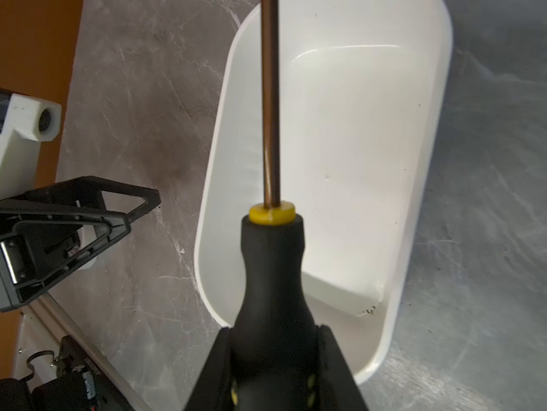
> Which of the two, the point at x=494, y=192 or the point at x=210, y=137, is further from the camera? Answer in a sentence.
I'd go with the point at x=210, y=137.
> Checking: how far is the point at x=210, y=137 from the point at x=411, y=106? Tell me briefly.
Approximately 0.219 metres.
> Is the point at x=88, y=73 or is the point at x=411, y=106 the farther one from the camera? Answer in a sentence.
That would be the point at x=88, y=73.
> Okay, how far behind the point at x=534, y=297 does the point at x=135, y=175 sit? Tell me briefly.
0.248 metres behind.
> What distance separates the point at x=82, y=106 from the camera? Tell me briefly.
0.519 metres from the camera.
